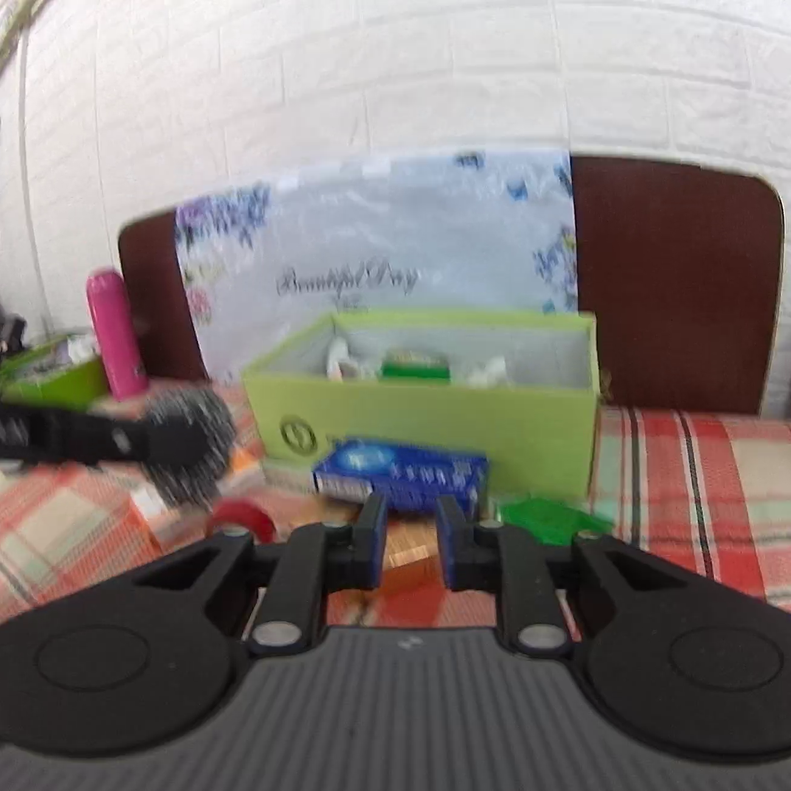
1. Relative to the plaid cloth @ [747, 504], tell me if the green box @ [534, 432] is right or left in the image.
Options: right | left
left
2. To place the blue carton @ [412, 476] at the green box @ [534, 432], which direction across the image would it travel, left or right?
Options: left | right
right
